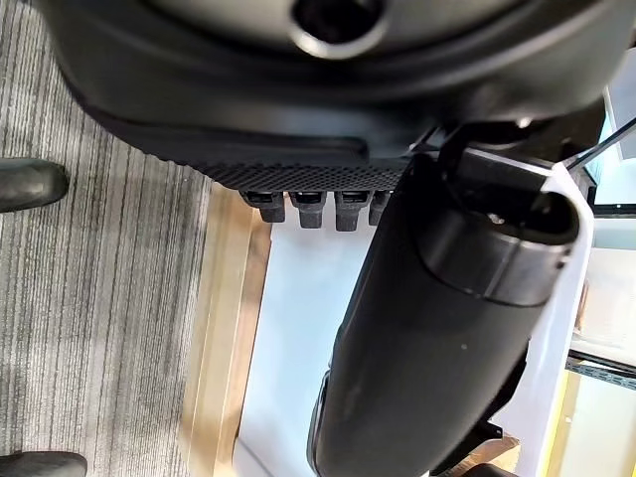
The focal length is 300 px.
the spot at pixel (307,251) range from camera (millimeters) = 384
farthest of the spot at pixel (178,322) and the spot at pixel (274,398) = spot at pixel (178,322)
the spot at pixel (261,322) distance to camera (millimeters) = 454
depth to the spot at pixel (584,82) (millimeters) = 46
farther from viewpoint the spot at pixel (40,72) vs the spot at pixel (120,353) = spot at pixel (120,353)
